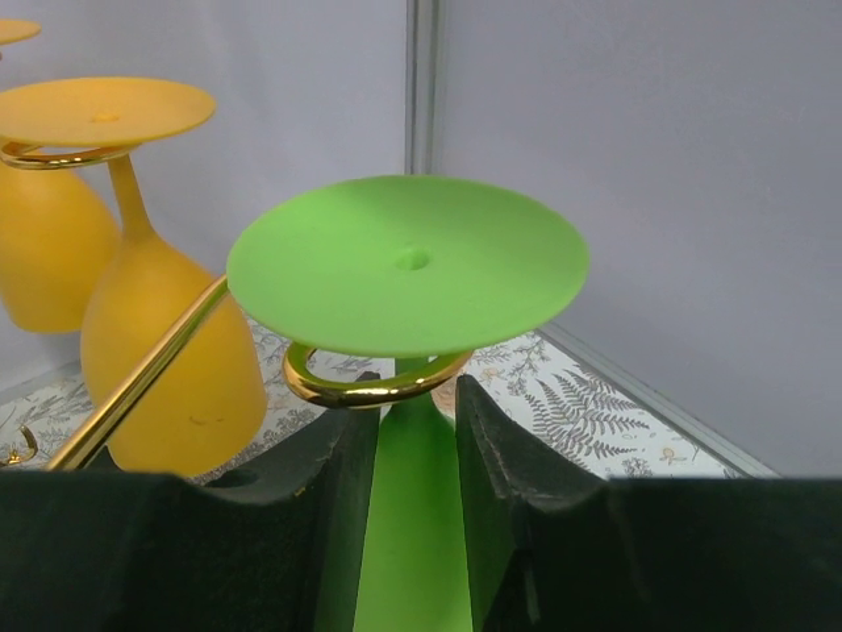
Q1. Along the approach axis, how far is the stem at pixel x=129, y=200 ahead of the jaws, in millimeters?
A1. 83 mm.

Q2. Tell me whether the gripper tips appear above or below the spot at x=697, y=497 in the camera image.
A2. Above.

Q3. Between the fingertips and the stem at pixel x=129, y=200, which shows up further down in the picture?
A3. The fingertips.

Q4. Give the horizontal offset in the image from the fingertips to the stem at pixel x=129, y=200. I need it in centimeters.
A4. 11.1 cm to the left.

